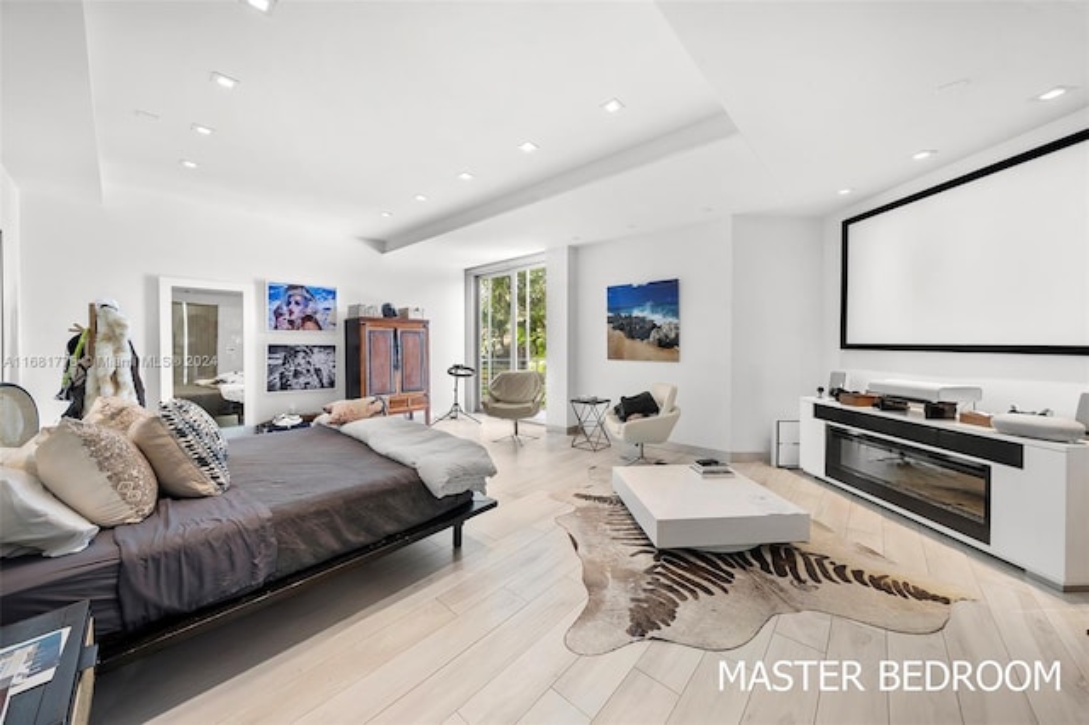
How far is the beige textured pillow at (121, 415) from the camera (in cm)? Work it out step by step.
Edges: (94, 401), (150, 415)
Physical span: about 29.5 cm
Apparent span = sqrt((150 - 94)^2 + (415 - 401)^2) = 58 px
Focal length: about 430 px
Distance from the camera = focal length * physical span / apparent span = 430 * 29.5 / 58 = 218.7 cm
